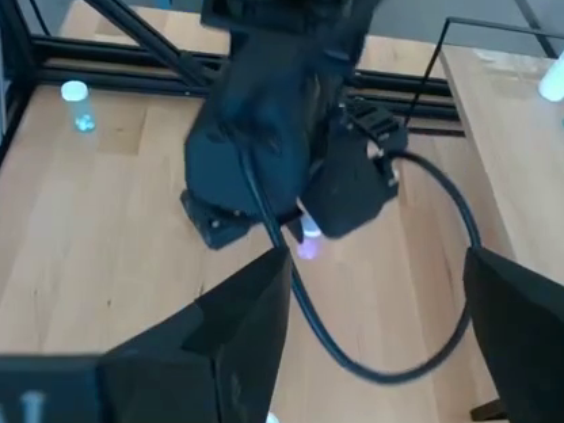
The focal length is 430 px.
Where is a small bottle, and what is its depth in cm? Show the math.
Pixel: (76, 91)
Edges: (71, 82), (88, 132)
Size in the image = sqrt((88 - 71)^2 + (132 - 82)^2) = 53 px
True size: about 6.7 cm
Distance from the camera = focal length * true size / size in the image = 430 * 6.7 / 53 = 54.4 cm
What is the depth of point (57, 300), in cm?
42.5
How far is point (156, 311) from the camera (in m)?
0.439
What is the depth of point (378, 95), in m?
0.684
